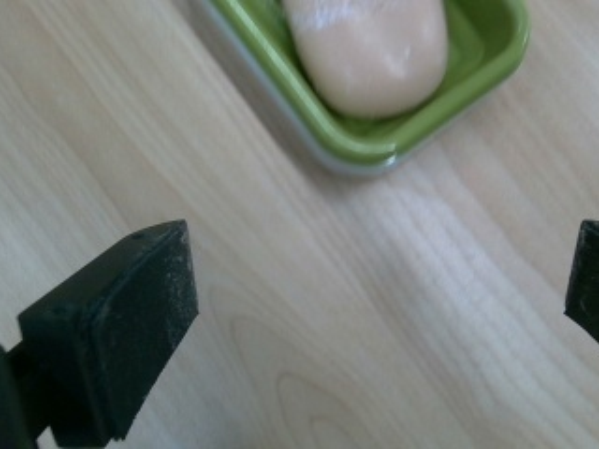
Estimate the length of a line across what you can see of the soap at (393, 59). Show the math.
Physical size ≈ 5.3 cm
Edges: (302, 59), (446, 59)
Size in pixels = 446 − 302 = 144 px
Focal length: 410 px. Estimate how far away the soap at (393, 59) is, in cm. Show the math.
Depth = focal length × physical size ÷ size in pixels = 410 × 5.3 ÷ 144 = 15.1 cm
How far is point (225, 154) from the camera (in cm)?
16.8
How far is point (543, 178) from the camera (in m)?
0.181
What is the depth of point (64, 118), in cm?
16.3
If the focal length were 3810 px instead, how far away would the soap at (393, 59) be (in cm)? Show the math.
Depth = focal length × physical size ÷ size in pixels = 3810 × 5.3 ÷ 144 = 140.2 cm
